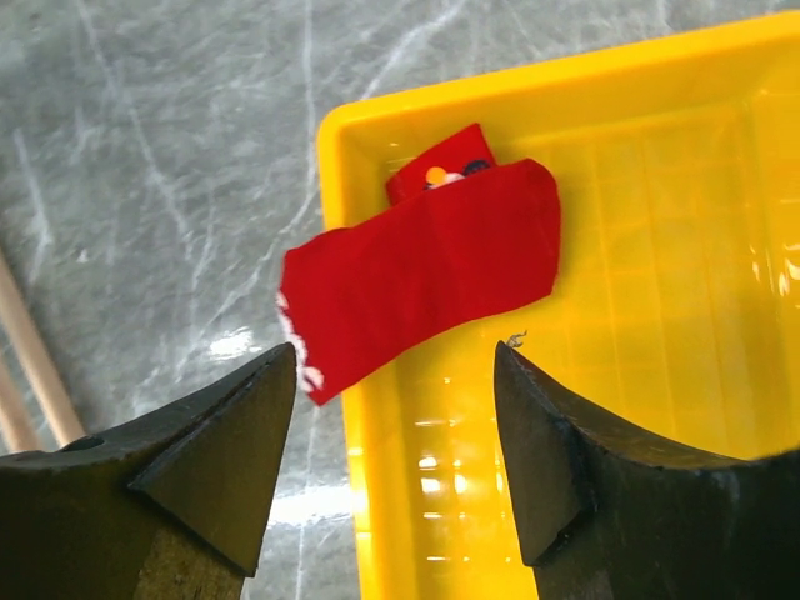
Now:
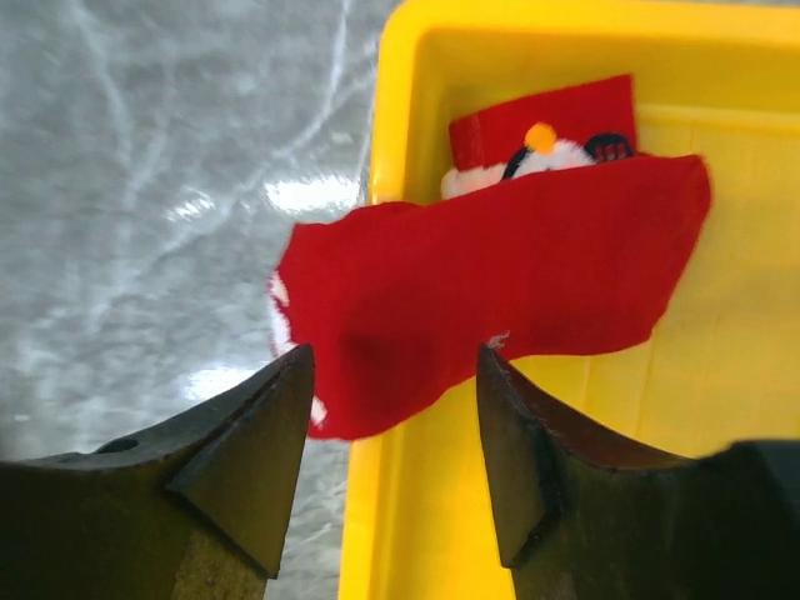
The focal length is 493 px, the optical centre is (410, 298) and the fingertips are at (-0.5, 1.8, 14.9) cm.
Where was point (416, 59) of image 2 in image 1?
[339, 146]
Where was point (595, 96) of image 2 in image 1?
[459, 141]
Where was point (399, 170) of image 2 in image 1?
[340, 214]
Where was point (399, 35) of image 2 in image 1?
[325, 135]
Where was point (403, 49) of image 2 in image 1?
[328, 143]
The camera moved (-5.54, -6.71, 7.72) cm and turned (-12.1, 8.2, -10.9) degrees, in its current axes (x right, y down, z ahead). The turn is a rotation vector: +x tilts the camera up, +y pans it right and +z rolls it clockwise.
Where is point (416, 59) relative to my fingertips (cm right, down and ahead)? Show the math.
Same point in image 1: (339, 146)
Lens distortion: small
With the camera's turn undone = (339, 146) rotated by (12.1, -8.2, 10.9) degrees = (299, -4)
Shift in x = 299 - 416 = -117 px
Pixels from centre = 299 - 410 = -111 px
Depth = (focal length * move right - pixels from centre * move ahead) / shift = (493 * (-5.54) - (-111) * 7.72) / (-117) = (-2731.22 - (-856.92)) / (-117) = -1874.3 / (-117) = 16.0 cm
Right of the camera = (x - centre x) * depth / focal length = (416 - 410) * 16.0 / 493 = 0.2 cm
Down from the camera = (y - centre y) * depth / focal length = (59 - 298) * 16.0 / 493 = -7.8 cm
Offset = (right, down, depth) - fingertips = (0.2, -7.8, 16.0) - (-0.5, 1.8, 14.9) = (0.7, -9.6, 1.1) cm
Would the fingertips close on that exact spot? no
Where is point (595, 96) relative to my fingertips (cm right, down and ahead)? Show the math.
Same point in image 1: (459, 141)
Lens distortion: small
With the camera's turn undone = (459, 141) rotated by (12.1, -8.2, 10.9) degrees = (431, 25)
Shift in x = 431 - 595 = -164 px
Pixels from centre = 431 - 410 = 21 px
Depth = (focal length * move right - pixels from centre * move ahead) / shift = (493 * (-5.54) - 21 * 7.72) / (-164) = (-2731.22 - 162.12) / (-164) = -2893.34 / (-164) = 17.6 cm
Right of the camera = (x - centre x) * depth / focal length = (595 - 410) * 17.6 / 493 = 6.6 cm
Down from the camera = (y - centre y) * depth / focal length = (96 - 298) * 17.6 / 493 = -7.2 cm
Offset = (right, down, depth) - fingertips = (6.6, -7.2, 17.6) - (-0.5, 1.8, 14.9) = (7.1, -9.0, 2.7) cm
Would the fingertips close on that exact spot? no
